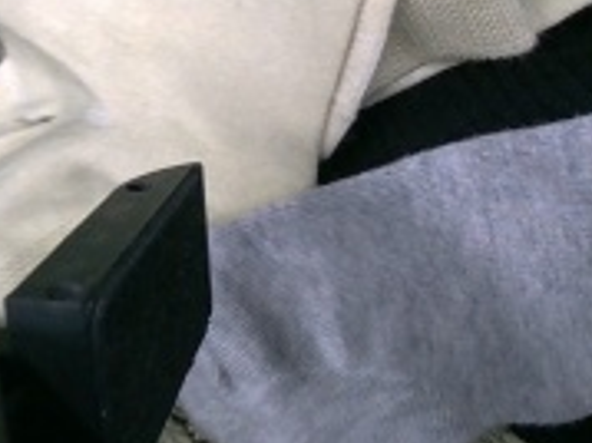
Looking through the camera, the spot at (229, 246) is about 5 inches away.
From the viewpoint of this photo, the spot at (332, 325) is 5 inches away.
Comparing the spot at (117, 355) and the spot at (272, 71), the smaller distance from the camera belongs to the spot at (117, 355).
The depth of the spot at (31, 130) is 6 inches.
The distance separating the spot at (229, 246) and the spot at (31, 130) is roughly 2 inches.
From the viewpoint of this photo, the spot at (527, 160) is 4 inches away.
